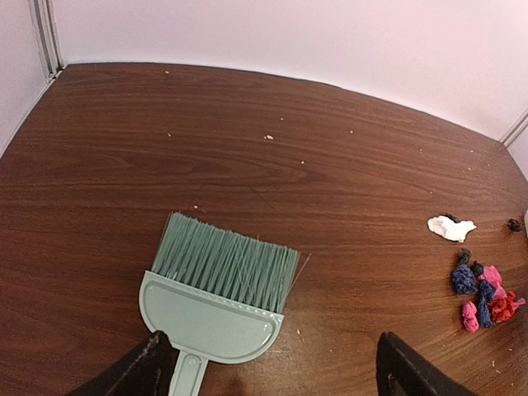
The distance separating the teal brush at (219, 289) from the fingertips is 136 millimeters.
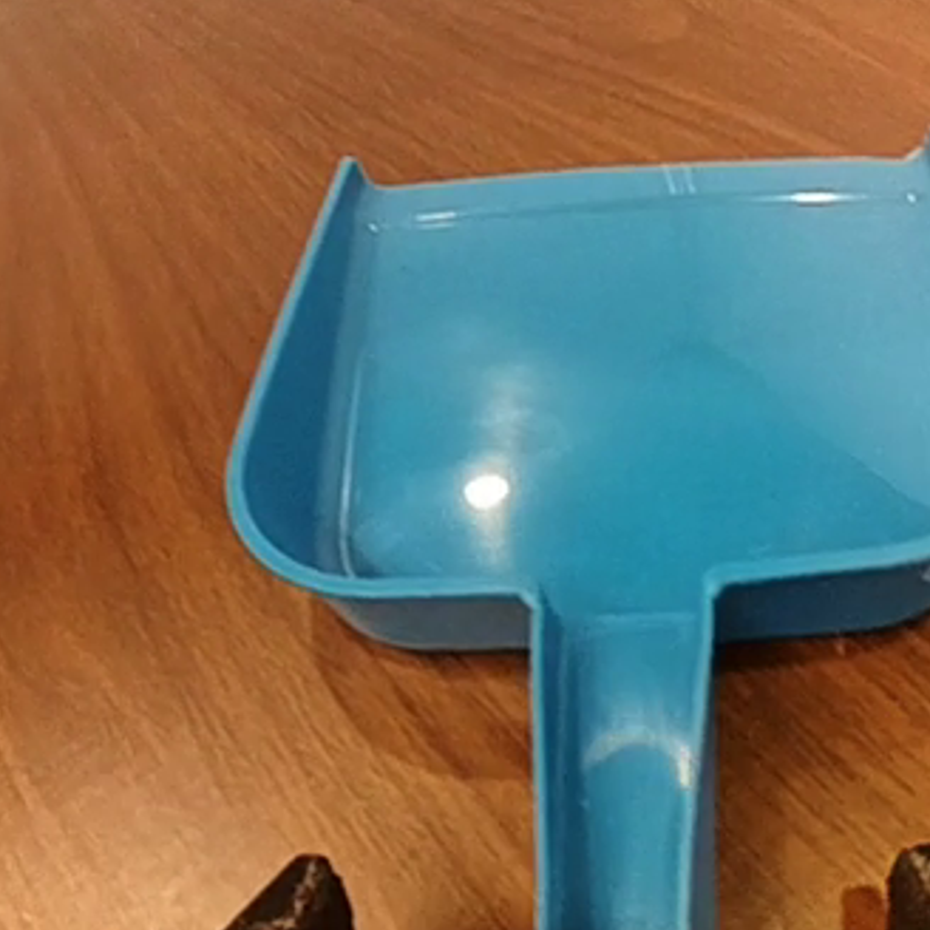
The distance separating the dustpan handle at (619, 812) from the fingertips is 16 millimeters.
